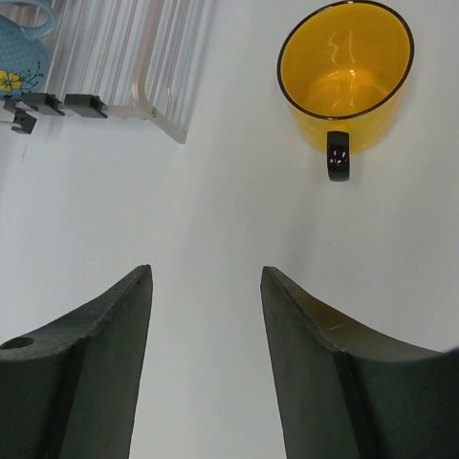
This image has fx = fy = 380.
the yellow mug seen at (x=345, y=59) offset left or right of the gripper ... 11.4 cm to the right
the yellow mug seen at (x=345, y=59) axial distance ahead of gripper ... 22.2 cm
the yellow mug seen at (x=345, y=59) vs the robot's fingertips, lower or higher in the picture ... higher
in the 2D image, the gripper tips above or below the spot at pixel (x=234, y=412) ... above
